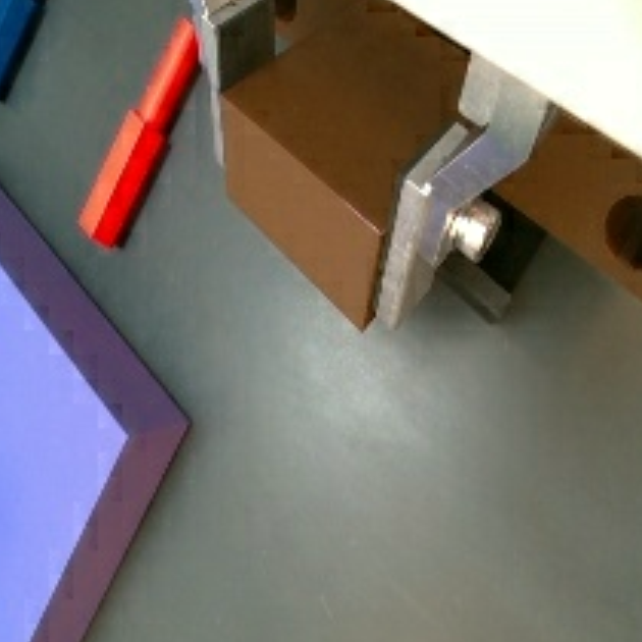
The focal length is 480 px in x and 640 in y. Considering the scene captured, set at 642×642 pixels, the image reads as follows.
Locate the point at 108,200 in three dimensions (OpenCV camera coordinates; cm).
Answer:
(-11.3, -4.8, 24.6)

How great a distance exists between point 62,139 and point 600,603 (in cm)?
32.9

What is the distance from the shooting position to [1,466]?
21.7 cm

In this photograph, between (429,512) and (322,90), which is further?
(429,512)

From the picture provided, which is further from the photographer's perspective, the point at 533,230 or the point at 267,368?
the point at 267,368

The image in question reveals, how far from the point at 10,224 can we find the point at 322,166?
220 millimetres

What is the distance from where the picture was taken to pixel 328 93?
5.99 inches

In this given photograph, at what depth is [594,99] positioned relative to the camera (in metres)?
0.066

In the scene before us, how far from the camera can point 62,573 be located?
20.5 cm

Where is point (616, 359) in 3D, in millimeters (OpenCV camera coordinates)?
(117, 11, 198)

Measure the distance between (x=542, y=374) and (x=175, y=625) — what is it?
20.1 cm

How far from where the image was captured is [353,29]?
173 millimetres

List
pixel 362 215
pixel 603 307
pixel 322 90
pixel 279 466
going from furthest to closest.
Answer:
1. pixel 279 466
2. pixel 603 307
3. pixel 322 90
4. pixel 362 215

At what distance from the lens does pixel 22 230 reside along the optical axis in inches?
10.55

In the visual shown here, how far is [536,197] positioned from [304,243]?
0.086 metres

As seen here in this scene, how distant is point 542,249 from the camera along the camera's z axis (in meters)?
0.207

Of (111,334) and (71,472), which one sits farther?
(111,334)

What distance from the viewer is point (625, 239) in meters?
0.168

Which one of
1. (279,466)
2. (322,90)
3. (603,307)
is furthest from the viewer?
(279,466)

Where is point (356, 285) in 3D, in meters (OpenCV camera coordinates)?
(0.010, -0.007, 0.137)

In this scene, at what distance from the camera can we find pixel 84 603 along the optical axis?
239 mm

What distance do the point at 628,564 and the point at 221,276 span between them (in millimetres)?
199

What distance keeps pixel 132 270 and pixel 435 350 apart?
167mm
